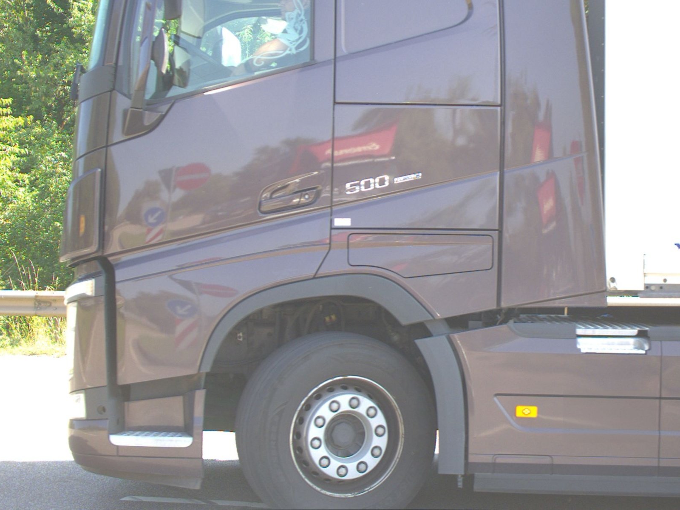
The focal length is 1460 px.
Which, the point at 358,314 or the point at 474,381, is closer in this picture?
the point at 474,381

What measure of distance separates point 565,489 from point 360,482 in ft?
3.27

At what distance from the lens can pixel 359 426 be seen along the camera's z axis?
710cm

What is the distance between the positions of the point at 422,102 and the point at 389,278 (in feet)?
2.84

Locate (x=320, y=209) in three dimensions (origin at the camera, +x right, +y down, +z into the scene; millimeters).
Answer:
(-96, -219, 7117)

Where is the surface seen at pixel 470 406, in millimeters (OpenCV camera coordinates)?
(656, 759, 7308)

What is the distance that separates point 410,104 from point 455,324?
1090mm

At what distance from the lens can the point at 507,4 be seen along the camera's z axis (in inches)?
278

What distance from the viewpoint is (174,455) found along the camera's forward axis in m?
7.16

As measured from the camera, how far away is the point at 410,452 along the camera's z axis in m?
7.15

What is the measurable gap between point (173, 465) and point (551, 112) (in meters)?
2.51

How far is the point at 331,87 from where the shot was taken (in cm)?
713

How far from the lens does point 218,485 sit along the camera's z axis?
718 centimetres

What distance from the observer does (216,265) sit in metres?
7.14

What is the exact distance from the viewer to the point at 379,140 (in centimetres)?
710

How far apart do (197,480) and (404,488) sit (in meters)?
1.02

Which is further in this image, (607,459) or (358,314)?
(358,314)

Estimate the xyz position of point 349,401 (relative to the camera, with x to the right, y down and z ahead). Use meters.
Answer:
(0.04, 0.70, 7.03)

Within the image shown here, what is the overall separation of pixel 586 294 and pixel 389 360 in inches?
39.8

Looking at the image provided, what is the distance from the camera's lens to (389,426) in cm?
718

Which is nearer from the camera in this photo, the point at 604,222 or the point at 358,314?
the point at 604,222
